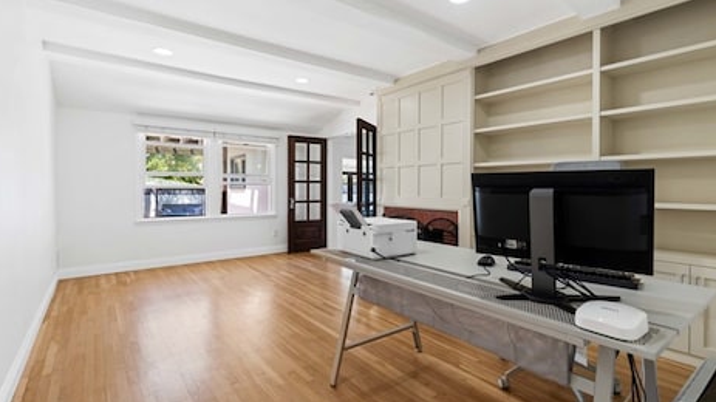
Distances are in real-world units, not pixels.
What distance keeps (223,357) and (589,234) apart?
2438 mm

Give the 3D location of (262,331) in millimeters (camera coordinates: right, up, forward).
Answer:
(-802, -1082, 3089)

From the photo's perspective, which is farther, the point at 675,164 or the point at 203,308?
the point at 203,308

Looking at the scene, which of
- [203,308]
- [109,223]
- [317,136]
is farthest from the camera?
[317,136]

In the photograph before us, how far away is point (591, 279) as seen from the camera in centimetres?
162

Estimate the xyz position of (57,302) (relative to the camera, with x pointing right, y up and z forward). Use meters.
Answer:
(-3.13, -1.04, 3.84)

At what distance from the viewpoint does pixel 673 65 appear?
2610mm

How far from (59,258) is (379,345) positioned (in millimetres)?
4458

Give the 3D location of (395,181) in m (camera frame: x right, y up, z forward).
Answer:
(0.48, 0.26, 4.58)

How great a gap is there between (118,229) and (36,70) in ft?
9.18

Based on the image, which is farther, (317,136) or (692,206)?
(317,136)

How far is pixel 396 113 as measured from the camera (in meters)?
4.56

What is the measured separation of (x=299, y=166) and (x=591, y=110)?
192 inches

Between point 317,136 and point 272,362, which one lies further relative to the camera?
point 317,136

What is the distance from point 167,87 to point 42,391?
11.7 feet

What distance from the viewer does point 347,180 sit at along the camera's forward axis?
8057mm

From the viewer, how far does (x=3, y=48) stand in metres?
1.88

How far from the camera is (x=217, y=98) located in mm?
5044

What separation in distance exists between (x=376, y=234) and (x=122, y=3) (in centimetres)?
251

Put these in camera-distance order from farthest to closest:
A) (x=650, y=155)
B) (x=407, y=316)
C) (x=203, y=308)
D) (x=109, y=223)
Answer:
(x=109, y=223)
(x=203, y=308)
(x=650, y=155)
(x=407, y=316)

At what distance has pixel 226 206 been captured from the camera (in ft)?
20.4

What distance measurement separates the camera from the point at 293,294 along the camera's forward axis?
13.6 feet

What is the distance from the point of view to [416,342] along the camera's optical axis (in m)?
2.72
